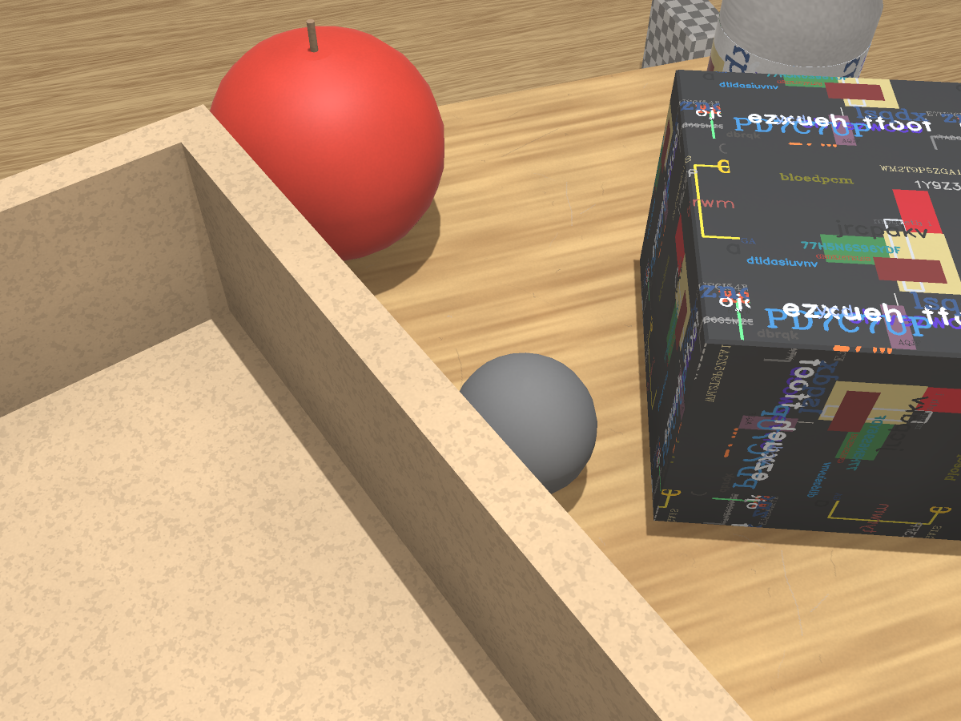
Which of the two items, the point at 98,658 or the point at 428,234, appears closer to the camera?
the point at 98,658

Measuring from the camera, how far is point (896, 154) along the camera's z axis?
26.4cm

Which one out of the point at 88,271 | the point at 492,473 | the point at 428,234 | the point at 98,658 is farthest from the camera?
the point at 428,234

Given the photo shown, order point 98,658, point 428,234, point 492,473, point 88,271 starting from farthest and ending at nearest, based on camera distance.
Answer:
point 428,234 > point 88,271 > point 98,658 > point 492,473

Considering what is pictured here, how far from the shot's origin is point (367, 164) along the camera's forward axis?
0.987 ft

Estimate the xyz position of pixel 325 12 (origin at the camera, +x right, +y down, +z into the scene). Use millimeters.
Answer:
(-316, -710, 1939)

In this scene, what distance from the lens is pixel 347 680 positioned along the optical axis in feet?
0.814

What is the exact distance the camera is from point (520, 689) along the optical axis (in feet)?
0.789

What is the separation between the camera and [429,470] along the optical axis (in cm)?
22.0

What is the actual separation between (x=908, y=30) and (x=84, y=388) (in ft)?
6.574

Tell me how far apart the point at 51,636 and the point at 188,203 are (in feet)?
0.427

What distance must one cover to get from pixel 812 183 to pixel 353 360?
13.2 centimetres

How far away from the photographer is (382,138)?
0.987ft

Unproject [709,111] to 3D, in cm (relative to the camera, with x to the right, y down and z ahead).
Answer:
(6.7, -7.2, 27.6)

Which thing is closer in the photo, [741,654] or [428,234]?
[741,654]

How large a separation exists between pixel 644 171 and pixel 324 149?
147 millimetres

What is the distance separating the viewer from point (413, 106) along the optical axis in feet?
1.017

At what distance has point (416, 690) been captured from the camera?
247 millimetres

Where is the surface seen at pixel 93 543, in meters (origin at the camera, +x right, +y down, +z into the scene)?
(-0.111, 0.053, 0.273)

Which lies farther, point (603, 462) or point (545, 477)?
point (603, 462)

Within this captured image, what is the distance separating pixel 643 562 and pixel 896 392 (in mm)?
86

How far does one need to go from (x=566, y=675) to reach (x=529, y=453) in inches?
2.69

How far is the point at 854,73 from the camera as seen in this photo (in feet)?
1.070
